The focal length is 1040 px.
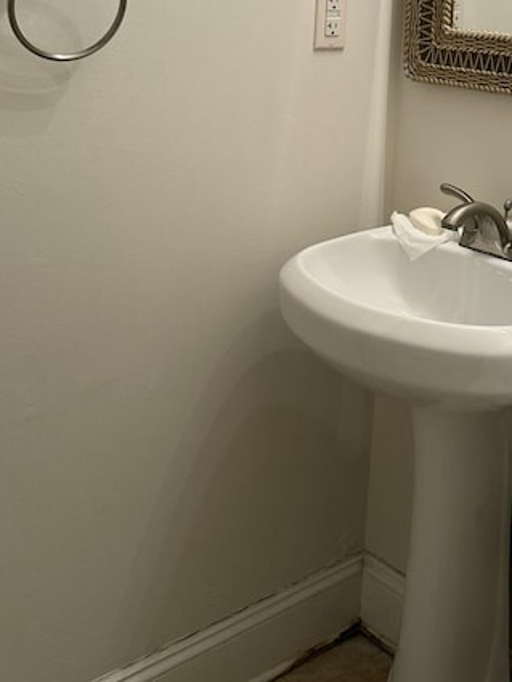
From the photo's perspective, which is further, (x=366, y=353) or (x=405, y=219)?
(x=405, y=219)

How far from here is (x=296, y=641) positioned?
2.00 meters

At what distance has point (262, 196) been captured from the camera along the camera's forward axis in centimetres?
167

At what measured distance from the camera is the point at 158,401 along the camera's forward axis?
1653 millimetres

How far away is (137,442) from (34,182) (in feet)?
1.49

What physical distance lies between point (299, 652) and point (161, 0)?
1.22 meters

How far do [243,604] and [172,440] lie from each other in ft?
1.26

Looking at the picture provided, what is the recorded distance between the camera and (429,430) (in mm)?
1599

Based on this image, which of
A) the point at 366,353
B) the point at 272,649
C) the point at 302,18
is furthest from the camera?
the point at 272,649

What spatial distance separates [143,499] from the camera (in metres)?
1.69

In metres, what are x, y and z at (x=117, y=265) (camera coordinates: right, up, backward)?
(-0.20, 0.11, -1.54)

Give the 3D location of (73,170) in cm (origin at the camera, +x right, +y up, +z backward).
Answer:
(-25, 24, -144)

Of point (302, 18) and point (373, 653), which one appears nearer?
point (302, 18)

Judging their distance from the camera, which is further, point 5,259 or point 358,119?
point 358,119

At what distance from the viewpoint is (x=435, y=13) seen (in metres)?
1.65

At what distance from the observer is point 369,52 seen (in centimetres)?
172

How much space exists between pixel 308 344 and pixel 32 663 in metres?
0.64

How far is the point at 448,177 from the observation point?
172 centimetres

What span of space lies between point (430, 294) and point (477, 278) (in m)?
0.09

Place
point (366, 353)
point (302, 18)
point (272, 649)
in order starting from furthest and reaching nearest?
point (272, 649), point (302, 18), point (366, 353)

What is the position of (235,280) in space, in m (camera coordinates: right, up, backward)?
(-0.03, 0.10, -1.69)

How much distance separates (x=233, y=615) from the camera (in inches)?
74.2

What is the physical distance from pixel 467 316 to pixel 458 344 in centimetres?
34
